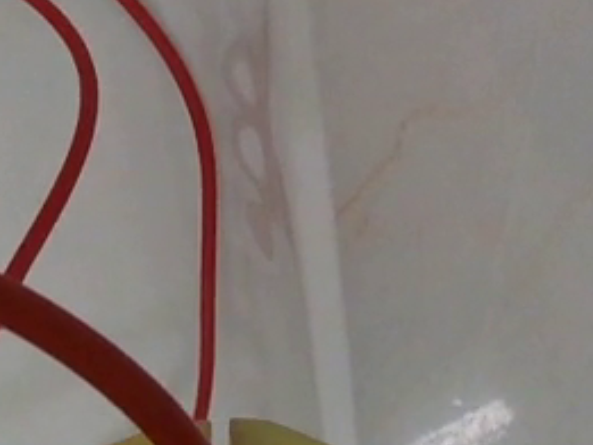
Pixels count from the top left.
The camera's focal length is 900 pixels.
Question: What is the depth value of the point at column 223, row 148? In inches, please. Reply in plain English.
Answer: The distance between the lens and the point at column 223, row 148 is 7.4 inches.

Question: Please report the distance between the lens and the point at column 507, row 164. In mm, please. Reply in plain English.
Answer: The point at column 507, row 164 is at a depth of 202 millimetres.

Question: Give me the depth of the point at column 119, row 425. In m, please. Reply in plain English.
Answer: The camera sees the point at column 119, row 425 at a depth of 0.198 metres.

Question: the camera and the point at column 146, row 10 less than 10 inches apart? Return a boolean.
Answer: true

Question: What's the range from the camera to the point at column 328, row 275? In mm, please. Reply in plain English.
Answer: The distance from the camera to the point at column 328, row 275 is 201 millimetres.

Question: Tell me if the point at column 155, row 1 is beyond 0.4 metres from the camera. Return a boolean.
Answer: false

